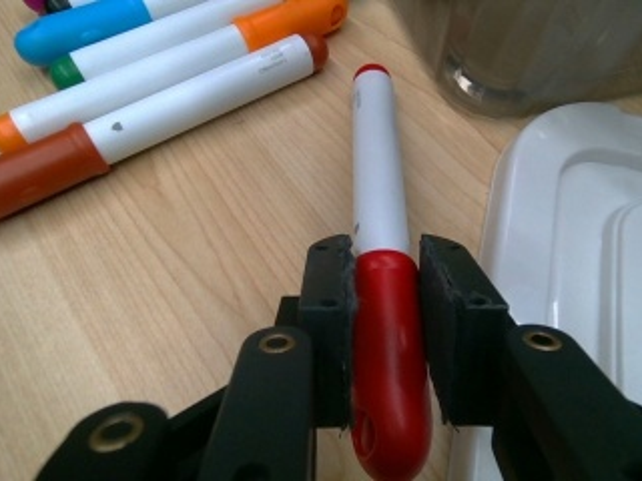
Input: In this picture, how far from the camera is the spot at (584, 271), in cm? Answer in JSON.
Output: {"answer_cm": 12.9}
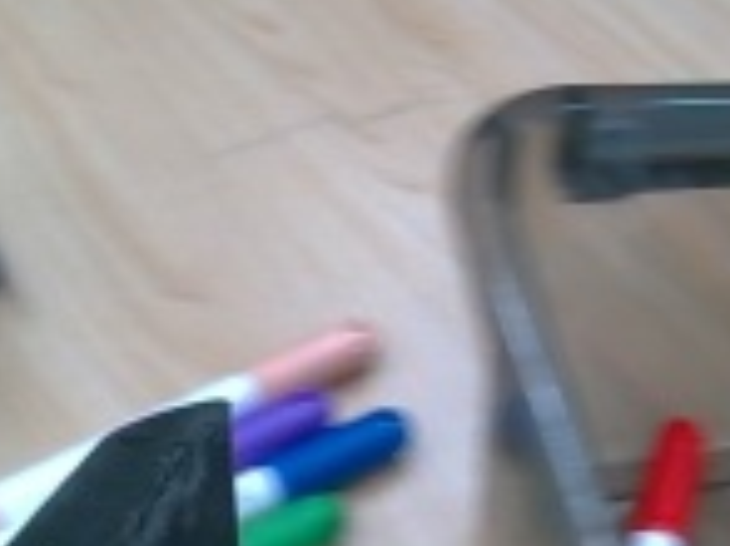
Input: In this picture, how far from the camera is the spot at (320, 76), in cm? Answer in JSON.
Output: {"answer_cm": 46.8}
